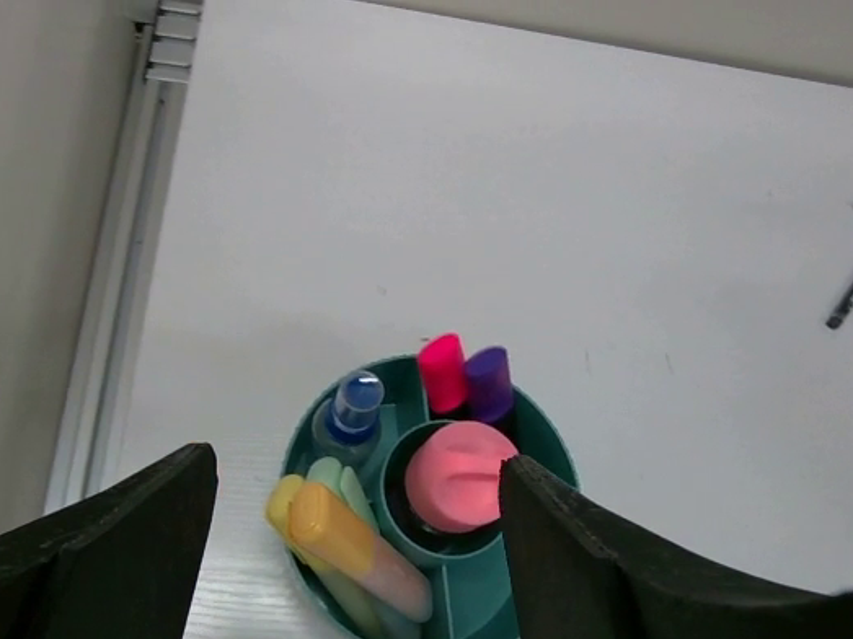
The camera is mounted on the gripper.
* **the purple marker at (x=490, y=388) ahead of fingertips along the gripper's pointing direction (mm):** 117
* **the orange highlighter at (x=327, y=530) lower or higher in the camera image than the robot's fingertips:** lower
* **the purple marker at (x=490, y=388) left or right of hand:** right
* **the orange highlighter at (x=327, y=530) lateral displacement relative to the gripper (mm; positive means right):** -12
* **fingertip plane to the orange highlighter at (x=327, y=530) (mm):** 21
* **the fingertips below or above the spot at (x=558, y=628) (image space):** above
